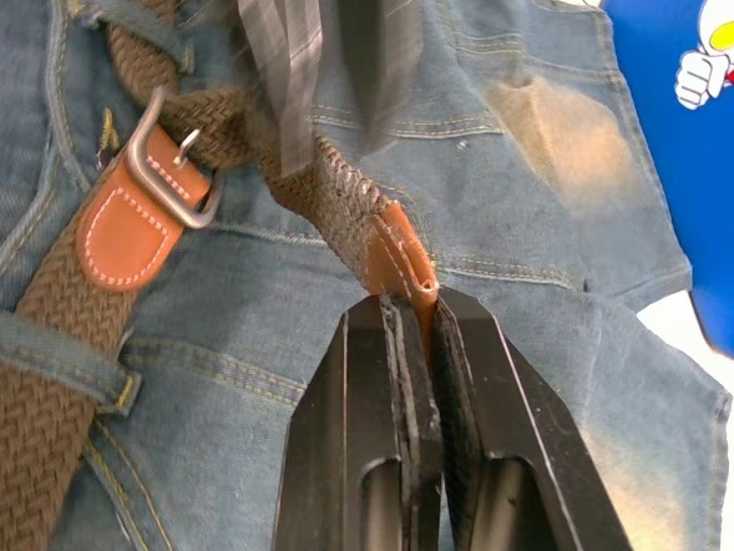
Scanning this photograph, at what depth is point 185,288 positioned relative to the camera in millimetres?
185

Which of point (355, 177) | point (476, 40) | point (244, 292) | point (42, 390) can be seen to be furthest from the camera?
point (476, 40)

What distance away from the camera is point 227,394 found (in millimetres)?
179

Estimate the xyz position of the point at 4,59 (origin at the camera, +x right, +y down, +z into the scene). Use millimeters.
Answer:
(-123, -73, 167)

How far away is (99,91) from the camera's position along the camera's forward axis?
181 mm

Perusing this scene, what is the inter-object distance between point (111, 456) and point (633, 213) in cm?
40.5

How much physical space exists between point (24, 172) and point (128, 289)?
5.1 cm

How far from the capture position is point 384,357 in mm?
70

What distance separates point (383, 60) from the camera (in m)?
0.106

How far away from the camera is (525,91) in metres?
0.366

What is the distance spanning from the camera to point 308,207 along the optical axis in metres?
0.134

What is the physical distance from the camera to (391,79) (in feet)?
0.360

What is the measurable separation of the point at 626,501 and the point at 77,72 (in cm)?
36.6

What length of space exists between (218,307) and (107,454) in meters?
0.062

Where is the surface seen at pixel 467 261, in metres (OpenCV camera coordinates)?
(0.055, -0.008, 0.268)

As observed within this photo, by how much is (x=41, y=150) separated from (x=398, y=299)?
14.5cm

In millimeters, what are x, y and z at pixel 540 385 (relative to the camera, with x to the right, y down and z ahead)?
(24, 15, 67)

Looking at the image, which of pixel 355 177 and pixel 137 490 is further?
pixel 137 490

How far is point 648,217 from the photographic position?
1.353 ft

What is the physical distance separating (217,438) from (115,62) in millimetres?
142

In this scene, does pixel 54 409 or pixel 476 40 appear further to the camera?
pixel 476 40

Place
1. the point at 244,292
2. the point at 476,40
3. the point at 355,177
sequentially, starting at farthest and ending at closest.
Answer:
the point at 476,40
the point at 244,292
the point at 355,177

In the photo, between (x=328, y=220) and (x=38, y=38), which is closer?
(x=328, y=220)
